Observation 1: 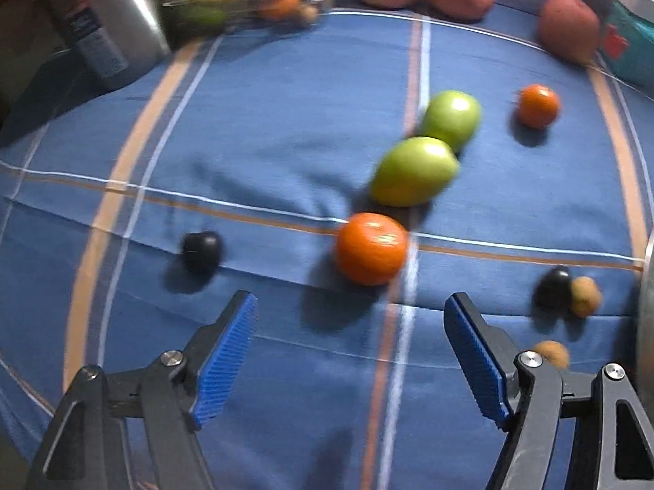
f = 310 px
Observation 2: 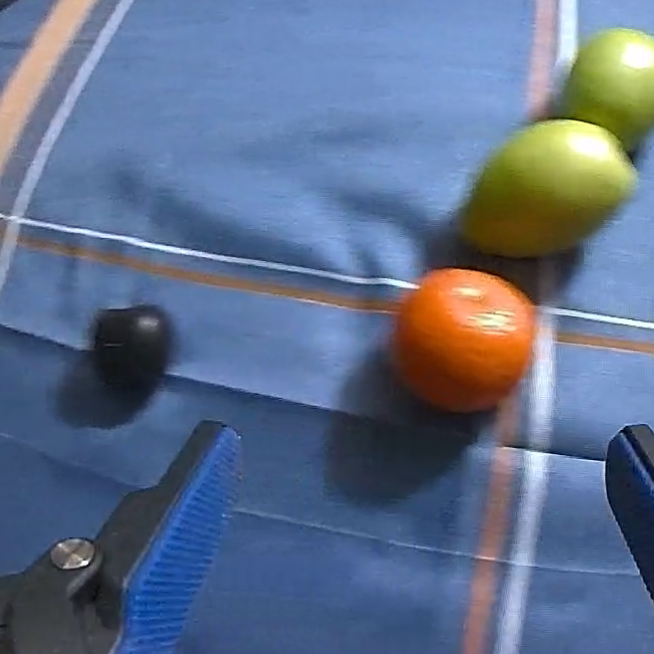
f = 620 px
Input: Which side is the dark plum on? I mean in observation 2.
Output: left
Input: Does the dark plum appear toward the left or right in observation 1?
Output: left
